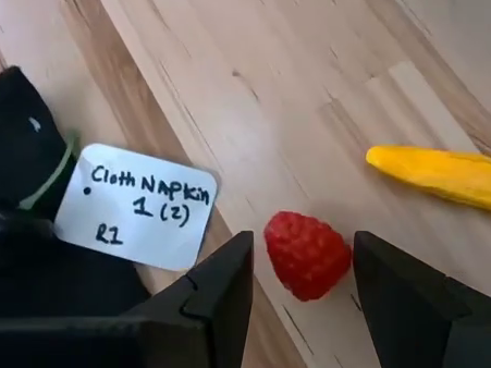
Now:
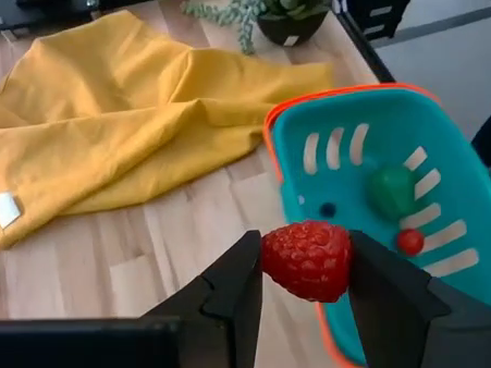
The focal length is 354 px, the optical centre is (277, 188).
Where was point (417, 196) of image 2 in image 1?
out of view
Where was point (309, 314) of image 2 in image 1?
out of view
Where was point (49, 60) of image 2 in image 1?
out of view
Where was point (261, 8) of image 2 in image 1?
out of view
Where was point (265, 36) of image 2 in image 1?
out of view
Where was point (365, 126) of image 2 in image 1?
out of view
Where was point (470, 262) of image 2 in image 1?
out of view
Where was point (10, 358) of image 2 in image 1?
on the gripper
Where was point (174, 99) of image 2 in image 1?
out of view
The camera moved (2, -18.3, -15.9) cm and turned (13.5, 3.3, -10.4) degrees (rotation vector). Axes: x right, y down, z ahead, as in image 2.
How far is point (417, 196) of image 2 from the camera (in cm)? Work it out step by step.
In image 1: out of view, so can't triangulate
Depth ≈ 36.3 cm
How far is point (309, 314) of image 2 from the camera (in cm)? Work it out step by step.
In image 1: out of view, so can't triangulate
Depth ≈ 32.6 cm
